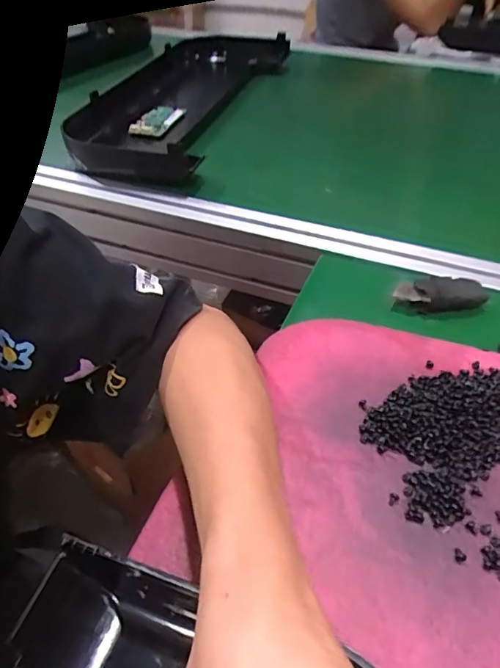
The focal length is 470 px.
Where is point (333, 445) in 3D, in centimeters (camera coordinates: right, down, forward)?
(5.2, 6.8, 29.1)

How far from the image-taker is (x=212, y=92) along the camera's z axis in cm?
88.2

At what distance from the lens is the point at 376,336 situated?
35.4 cm

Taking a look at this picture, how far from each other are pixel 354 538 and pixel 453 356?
15.6 cm

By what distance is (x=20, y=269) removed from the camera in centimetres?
26.6

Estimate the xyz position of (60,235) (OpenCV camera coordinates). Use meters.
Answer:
(-0.117, -0.061, 0.291)

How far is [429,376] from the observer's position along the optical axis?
32.5 cm

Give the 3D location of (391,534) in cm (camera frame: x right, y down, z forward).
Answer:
(7.6, 10.7, 25.3)

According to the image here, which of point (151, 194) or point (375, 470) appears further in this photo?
point (151, 194)

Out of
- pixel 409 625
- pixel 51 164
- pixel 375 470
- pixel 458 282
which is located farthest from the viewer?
pixel 51 164

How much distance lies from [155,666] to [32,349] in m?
0.170

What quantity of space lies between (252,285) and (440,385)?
10.26 inches

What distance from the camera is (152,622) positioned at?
0.705 feet

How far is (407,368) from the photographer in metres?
0.331

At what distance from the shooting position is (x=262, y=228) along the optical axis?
1.570ft

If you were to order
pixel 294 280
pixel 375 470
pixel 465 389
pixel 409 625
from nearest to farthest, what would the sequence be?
pixel 409 625 → pixel 375 470 → pixel 465 389 → pixel 294 280

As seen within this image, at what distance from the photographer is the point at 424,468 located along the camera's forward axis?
11.00 inches

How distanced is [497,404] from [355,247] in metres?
0.207

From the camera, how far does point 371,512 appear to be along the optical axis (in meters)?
0.260

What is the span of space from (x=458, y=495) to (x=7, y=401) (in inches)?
10.65

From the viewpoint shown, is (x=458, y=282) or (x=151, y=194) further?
(x=151, y=194)

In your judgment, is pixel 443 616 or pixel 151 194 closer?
pixel 443 616

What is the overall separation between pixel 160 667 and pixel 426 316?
29.8 centimetres
